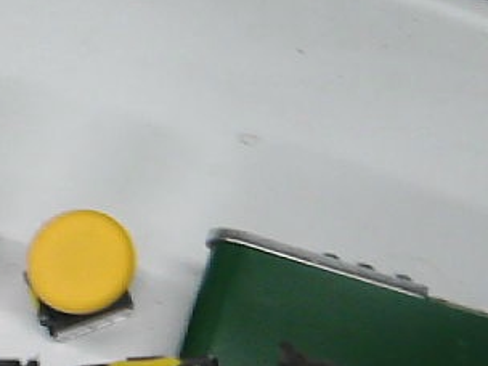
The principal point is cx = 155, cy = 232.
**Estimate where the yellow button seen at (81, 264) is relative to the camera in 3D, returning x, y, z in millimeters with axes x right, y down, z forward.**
(-26, 11, 275)

